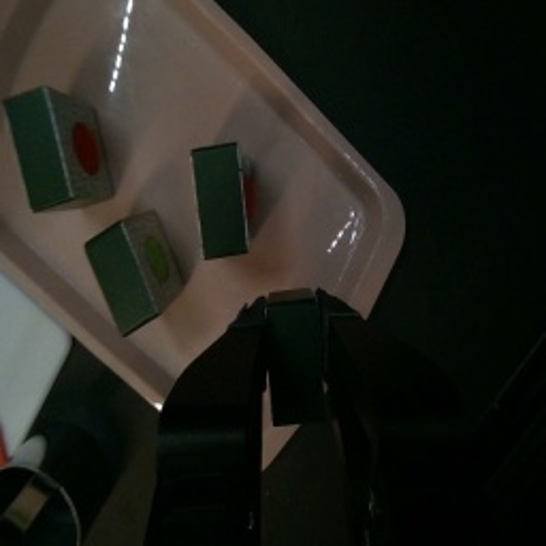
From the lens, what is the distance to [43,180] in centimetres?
14.4

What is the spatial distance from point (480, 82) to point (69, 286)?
23.7 centimetres

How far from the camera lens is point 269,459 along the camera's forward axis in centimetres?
19.0

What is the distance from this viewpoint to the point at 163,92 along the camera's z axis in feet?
0.57

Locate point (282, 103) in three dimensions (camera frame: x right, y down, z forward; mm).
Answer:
(4, -64, 167)

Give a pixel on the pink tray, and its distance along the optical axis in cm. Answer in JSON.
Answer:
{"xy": [320, 163], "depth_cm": 17.7}

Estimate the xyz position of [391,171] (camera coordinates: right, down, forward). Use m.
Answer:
(0.062, -0.041, 0.177)

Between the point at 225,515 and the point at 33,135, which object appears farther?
the point at 33,135

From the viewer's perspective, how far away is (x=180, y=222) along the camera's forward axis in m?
0.18

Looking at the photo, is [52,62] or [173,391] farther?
[52,62]

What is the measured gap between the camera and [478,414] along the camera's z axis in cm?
19.4

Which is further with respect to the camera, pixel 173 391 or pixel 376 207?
pixel 376 207

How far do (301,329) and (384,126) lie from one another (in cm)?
10.1

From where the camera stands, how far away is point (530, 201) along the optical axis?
177 mm

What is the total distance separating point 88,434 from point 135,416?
0.03 meters

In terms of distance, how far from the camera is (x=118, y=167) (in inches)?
7.06

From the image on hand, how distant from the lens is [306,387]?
12.0cm

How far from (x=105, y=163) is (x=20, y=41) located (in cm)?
6.0
